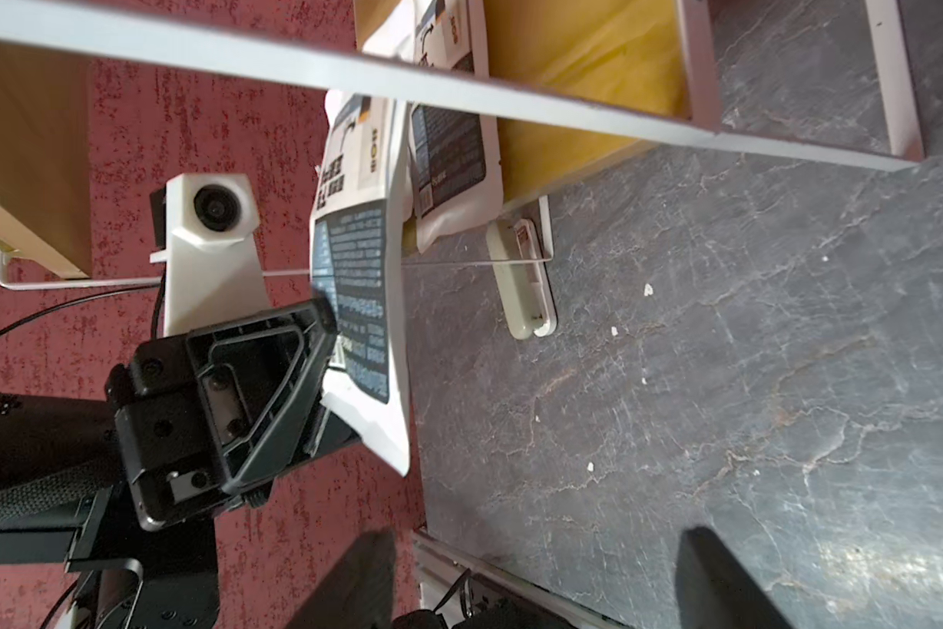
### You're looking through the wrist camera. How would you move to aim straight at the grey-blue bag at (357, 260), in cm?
5.3cm to the left, then 1.9cm up.

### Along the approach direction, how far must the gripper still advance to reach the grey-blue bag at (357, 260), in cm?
Approx. 7.9cm.

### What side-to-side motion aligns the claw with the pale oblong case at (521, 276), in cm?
0.8cm to the left.

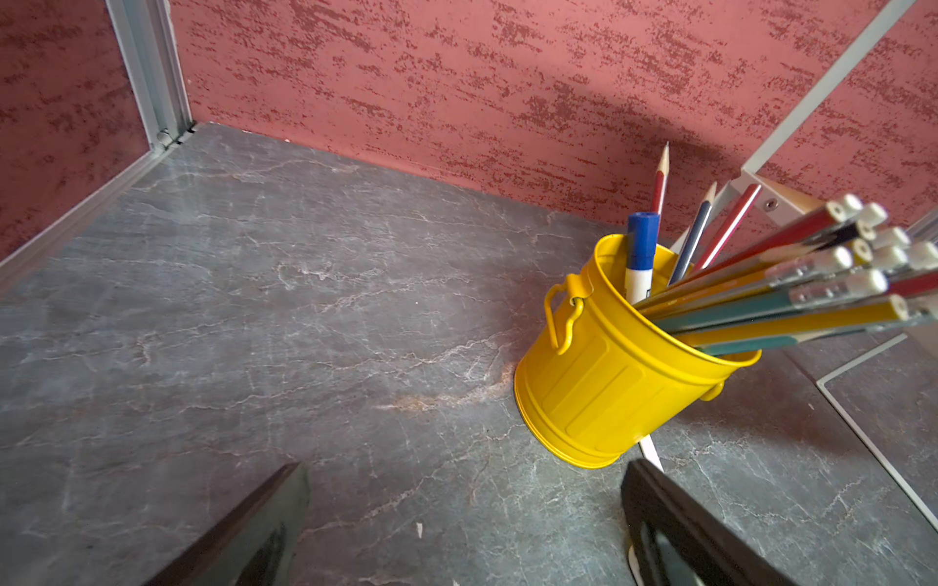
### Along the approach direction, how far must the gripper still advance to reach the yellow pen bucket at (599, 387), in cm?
Approx. 7.6cm.

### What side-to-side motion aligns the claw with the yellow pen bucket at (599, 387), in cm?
7.3cm to the right.

